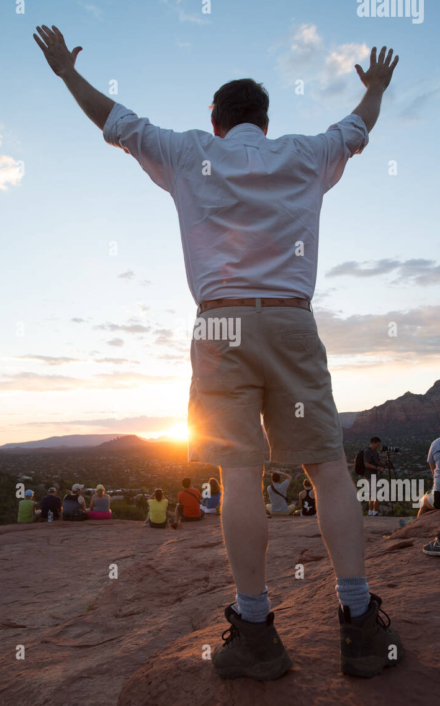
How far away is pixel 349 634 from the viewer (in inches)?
64.7

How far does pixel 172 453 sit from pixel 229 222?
68380 mm

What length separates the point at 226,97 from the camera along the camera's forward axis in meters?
2.15

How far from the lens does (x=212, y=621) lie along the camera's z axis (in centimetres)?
316

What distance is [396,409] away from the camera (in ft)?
263

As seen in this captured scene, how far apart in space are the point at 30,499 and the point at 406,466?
25.3 meters

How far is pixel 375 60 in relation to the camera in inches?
97.3

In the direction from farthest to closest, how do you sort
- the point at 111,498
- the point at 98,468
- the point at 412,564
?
the point at 98,468 > the point at 111,498 > the point at 412,564

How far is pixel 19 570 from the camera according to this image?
23.4 ft

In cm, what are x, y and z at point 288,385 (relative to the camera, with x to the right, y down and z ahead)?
(25, 12, 179)

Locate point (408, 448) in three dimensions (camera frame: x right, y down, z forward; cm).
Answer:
(1696, 855, 4412)

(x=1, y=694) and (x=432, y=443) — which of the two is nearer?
(x=1, y=694)

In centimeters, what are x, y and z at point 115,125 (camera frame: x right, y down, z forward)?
(-43, -93, 200)

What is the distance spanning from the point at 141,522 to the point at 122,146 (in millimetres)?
11214

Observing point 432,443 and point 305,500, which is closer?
point 432,443

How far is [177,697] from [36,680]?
3.89ft

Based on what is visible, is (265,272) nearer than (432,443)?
Yes

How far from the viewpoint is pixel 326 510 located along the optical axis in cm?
171

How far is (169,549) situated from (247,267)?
5358 millimetres

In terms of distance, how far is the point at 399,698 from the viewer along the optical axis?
4.85ft

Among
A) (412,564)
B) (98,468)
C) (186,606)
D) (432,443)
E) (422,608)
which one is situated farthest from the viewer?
(98,468)

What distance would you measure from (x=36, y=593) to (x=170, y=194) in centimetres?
545

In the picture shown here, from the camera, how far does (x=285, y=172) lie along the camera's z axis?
1.93 meters
